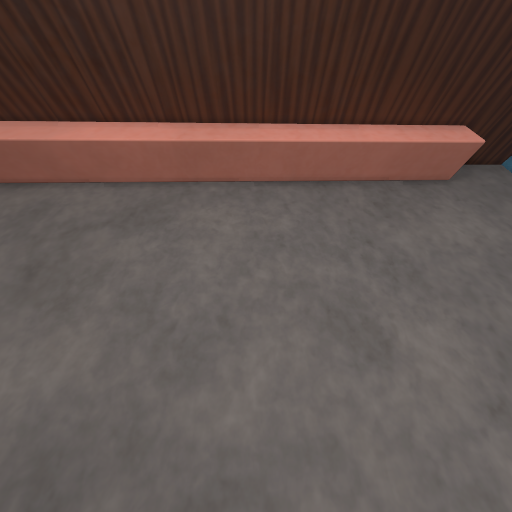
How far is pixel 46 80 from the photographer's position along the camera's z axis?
801mm

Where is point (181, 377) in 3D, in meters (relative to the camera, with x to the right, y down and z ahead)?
(-0.214, 0.348, 0.566)

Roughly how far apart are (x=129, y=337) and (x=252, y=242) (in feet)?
1.78

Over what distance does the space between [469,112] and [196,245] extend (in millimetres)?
1486

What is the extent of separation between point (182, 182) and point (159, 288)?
0.61m

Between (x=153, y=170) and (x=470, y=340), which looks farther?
(x=153, y=170)

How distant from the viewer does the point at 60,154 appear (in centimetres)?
89.2

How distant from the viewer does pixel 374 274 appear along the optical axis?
2.540ft

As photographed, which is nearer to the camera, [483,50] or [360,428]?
[360,428]

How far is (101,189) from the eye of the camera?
1.00 m

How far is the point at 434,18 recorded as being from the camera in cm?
71.9

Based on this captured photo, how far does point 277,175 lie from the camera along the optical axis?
1.04 meters

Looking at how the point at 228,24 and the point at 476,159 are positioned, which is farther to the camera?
the point at 476,159

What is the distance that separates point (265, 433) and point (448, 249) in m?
1.01

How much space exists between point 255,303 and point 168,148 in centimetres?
79.2

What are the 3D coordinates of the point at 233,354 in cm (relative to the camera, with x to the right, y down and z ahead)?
(-6.9, 30.1, 60.3)

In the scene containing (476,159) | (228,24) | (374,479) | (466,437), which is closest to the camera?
(374,479)

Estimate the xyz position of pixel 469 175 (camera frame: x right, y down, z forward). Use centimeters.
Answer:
(126.5, -47.7, 116.9)

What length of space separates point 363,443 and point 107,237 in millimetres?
1107

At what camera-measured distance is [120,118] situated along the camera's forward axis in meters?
0.93

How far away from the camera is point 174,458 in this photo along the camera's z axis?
0.47 metres

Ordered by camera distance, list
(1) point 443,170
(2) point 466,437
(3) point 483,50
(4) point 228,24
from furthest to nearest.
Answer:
(1) point 443,170, (3) point 483,50, (4) point 228,24, (2) point 466,437

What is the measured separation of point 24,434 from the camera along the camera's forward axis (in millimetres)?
489
